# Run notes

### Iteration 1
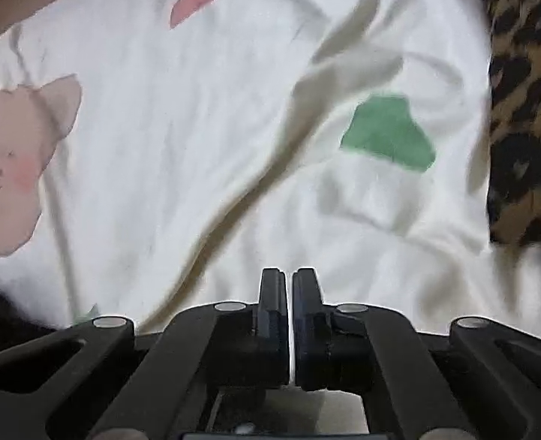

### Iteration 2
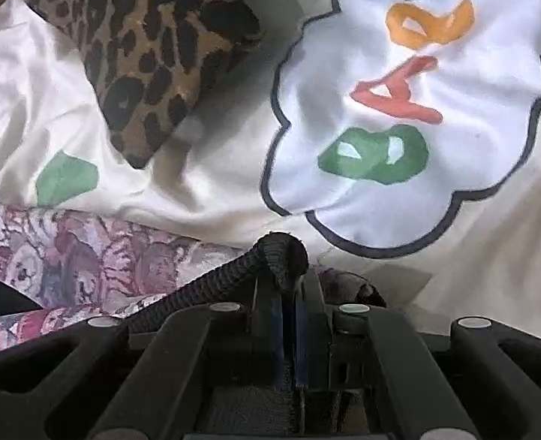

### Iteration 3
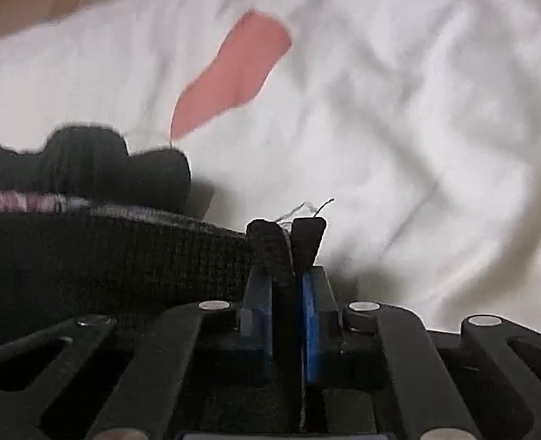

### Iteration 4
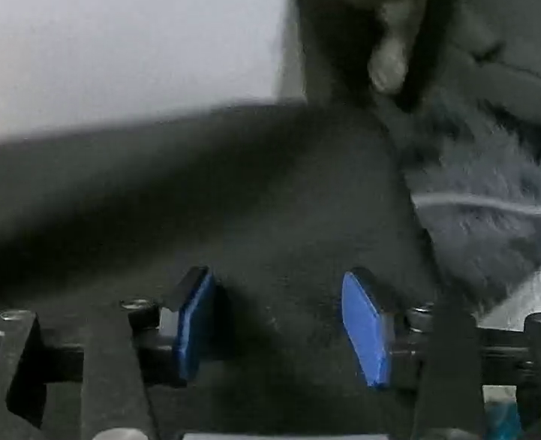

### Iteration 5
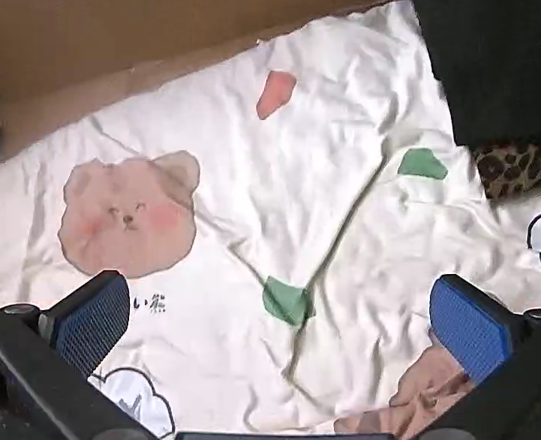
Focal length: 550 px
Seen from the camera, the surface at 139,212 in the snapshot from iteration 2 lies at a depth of 0.257 metres.
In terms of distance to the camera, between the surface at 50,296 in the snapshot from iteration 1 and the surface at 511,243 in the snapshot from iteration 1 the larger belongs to the surface at 50,296 in the snapshot from iteration 1.
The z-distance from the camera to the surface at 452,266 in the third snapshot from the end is 0.169 metres.
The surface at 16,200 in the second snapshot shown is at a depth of 0.326 metres.
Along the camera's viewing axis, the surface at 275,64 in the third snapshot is 0.251 metres out.
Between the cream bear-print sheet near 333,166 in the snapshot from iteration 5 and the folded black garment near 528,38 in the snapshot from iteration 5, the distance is 0.262 metres.
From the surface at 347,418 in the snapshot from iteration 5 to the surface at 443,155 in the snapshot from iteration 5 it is 0.296 metres.
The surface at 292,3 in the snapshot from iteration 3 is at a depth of 0.266 metres.
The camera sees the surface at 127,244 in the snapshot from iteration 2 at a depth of 0.240 metres.
